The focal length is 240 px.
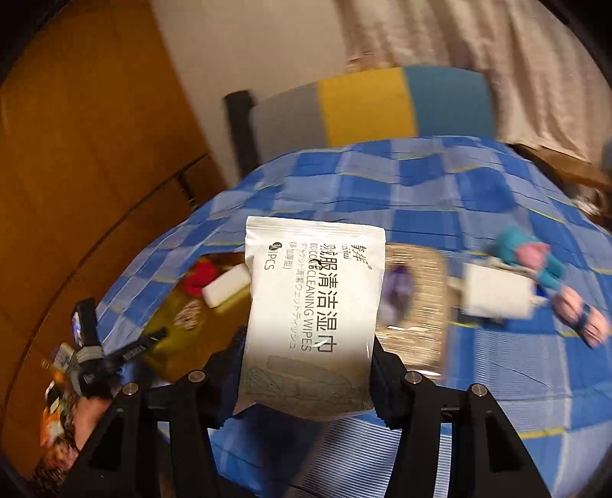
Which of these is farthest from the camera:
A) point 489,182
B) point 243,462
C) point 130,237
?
point 130,237

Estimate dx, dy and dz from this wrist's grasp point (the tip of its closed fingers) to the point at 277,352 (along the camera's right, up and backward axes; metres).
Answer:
(-0.012, 0.001, 0.035)

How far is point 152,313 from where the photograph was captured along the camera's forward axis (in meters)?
0.498

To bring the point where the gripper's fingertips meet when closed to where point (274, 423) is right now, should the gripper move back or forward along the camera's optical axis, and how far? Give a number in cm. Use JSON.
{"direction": "forward", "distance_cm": 11.2}

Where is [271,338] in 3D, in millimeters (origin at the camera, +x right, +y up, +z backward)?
(-14, -30, -97)

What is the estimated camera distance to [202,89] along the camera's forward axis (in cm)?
106.3

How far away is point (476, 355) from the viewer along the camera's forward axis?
0.746ft

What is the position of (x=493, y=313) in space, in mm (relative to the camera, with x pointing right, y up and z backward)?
(238, -58, -221)

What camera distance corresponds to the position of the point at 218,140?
4.374 feet

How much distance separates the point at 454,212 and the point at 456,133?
54.9cm

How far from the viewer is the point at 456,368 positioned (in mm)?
224

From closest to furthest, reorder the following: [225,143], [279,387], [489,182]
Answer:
[279,387] → [489,182] → [225,143]

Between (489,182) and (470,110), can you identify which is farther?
(470,110)

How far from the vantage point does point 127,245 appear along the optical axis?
88.6 centimetres

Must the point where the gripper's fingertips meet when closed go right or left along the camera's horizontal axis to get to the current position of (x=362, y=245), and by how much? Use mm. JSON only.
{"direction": "right", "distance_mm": 27}

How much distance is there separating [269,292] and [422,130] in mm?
973

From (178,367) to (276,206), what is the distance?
1.675 feet

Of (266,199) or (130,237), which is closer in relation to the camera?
(266,199)

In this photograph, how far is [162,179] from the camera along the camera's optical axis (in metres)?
1.057

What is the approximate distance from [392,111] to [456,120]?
27.1 cm

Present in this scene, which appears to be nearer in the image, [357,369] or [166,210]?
[357,369]

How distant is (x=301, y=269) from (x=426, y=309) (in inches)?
5.88

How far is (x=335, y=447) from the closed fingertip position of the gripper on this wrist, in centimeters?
18.0

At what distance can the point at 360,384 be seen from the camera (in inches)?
3.57

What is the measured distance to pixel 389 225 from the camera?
46.2 cm

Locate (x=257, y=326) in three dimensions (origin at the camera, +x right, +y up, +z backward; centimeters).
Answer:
(-2.0, -2.6, -9.8)

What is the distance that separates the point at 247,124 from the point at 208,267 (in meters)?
0.961
